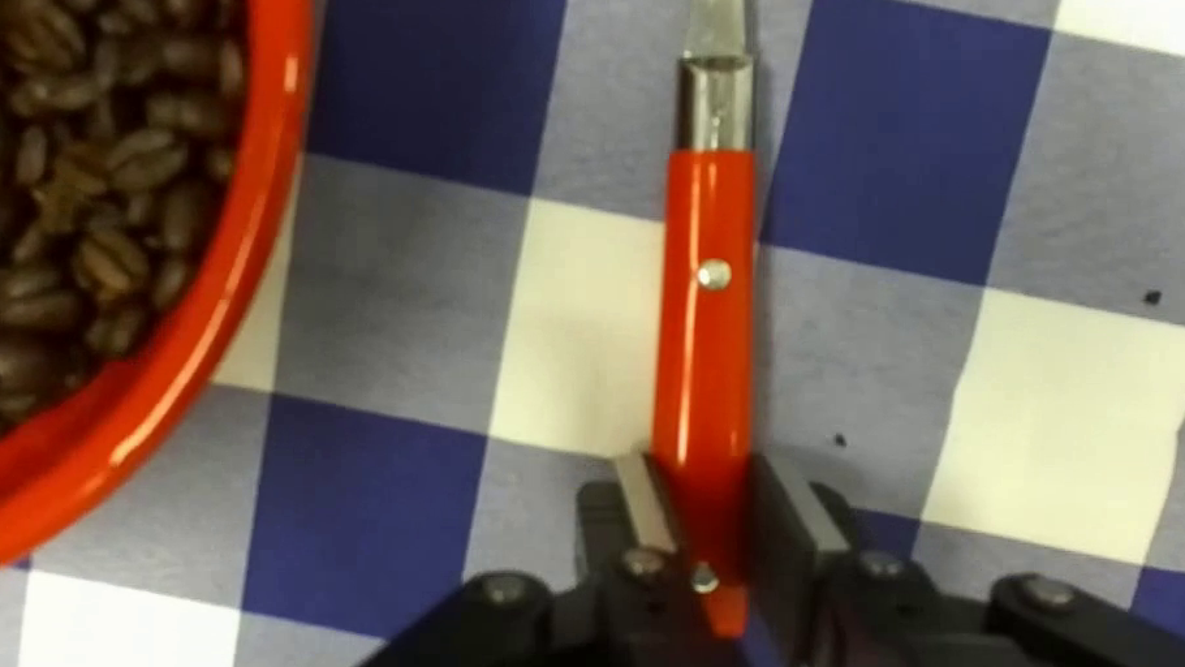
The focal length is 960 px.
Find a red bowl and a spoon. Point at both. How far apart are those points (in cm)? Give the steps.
Red bowl: at (275, 141), depth: about 11.5 cm
Spoon: at (706, 338), depth: about 15.8 cm
Offset across the image: about 6.4 cm
Depth offset = 15.8 - 11.5 = 4.3 cm
Straight-line distance = sqrt(offset across the image^2 + depth offset^2) = sqrt(6.4^2 + 4.3^2) = 7.7 cm
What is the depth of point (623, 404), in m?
0.173
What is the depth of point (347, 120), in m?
0.165
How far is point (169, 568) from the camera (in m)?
0.181
